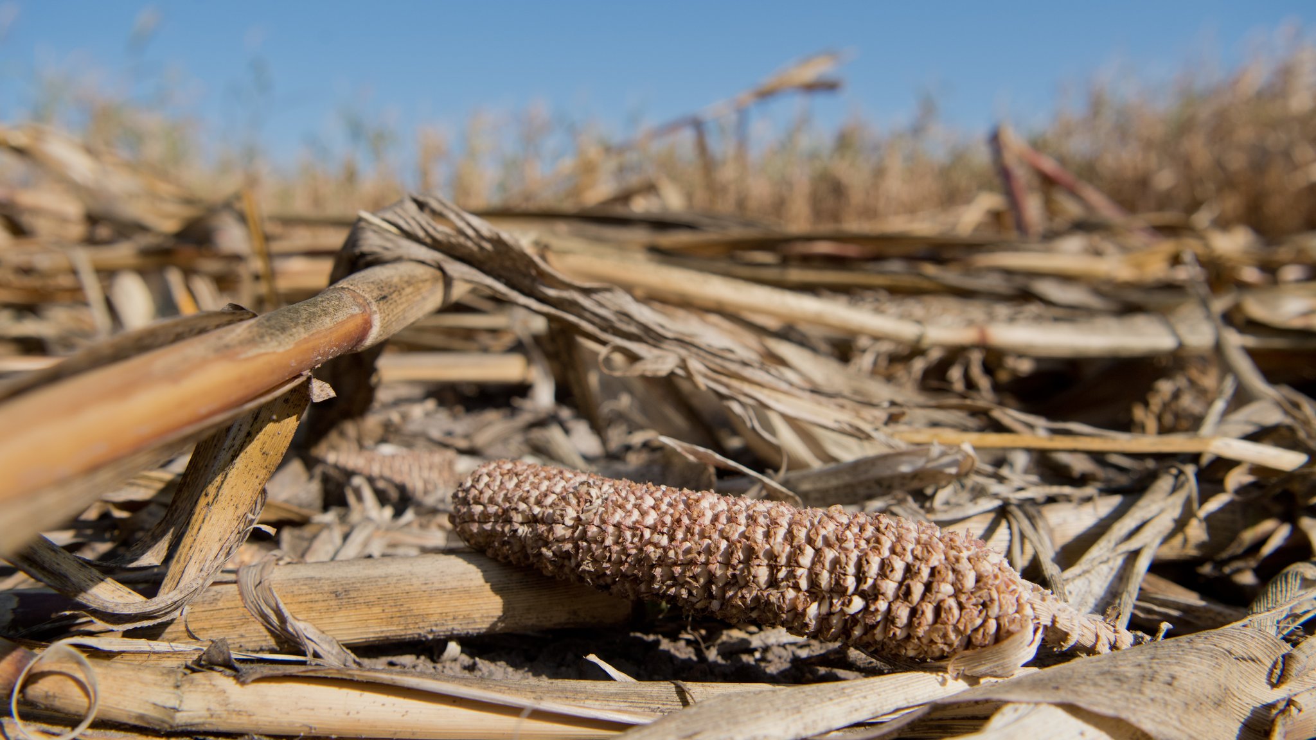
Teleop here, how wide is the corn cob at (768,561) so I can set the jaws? 0.03 m
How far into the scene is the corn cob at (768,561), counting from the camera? 0.21 m
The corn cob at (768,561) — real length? 0.17 m
